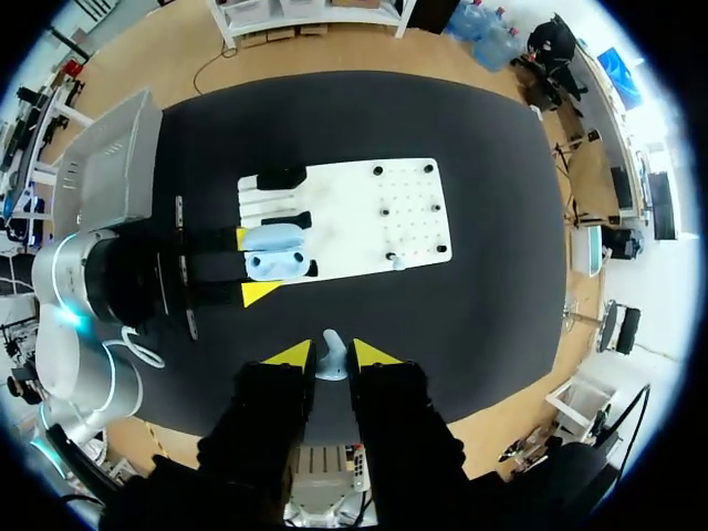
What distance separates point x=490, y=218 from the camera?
33.2 centimetres, roughly.
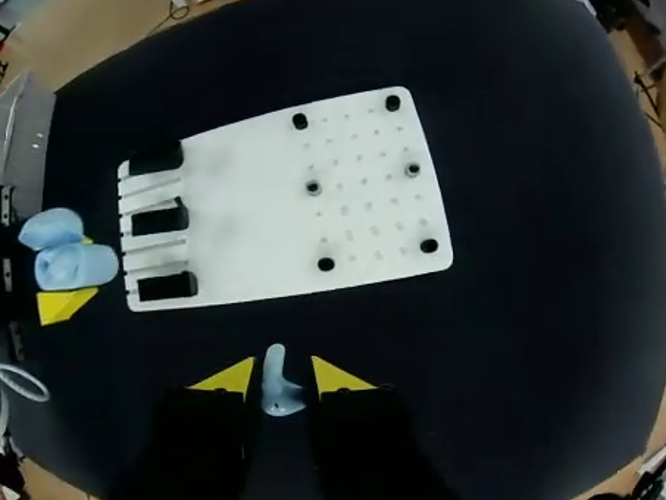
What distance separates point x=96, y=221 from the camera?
27.2 centimetres, roughly.
